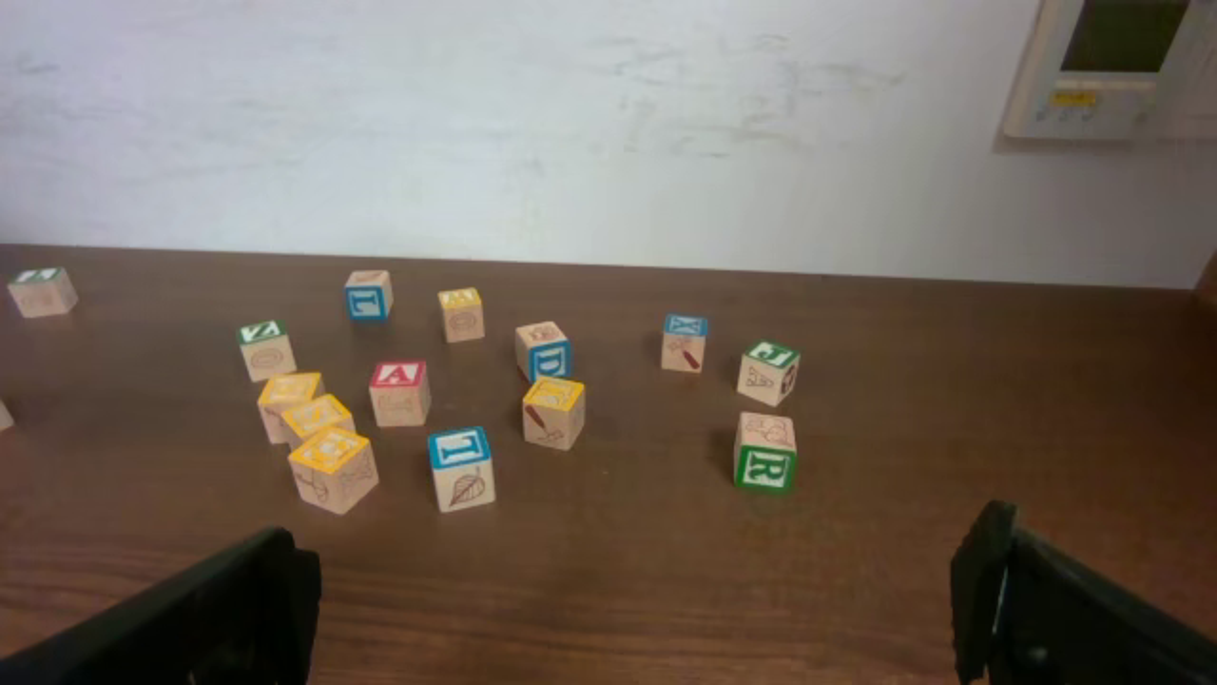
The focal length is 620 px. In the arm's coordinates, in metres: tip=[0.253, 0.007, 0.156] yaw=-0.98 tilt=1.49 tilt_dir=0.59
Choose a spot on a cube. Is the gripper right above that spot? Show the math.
Cube: pixel (331, 463)
Spot straight below the gripper: below the picture
Gap right in the picture ≈ -0.140 m
Gap up in the picture ≈ 0.179 m
Picture right, in the arm's axes = (cos(yaw), sin(yaw)) = (cos(-0.98), sin(-0.98)) = (0.557, -0.830)
Picture up, in the arm's axes = (-sin(yaw), cos(yaw)) = (0.830, 0.557)
Move = gap right × picture right + gap up × picture up = -0.140 × (0.557, -0.830) + 0.179 × (0.830, 0.557) = (0.071, 0.216) m
Goal = tip + move = (0.253, 0.007) + (0.071, 0.216) = (0.324, 0.223) m
Length of the move = √(0.071² + 0.216²) = 0.227 m
Lined up (within 0.02 m)? 0.227 ≥ 0.02, so no
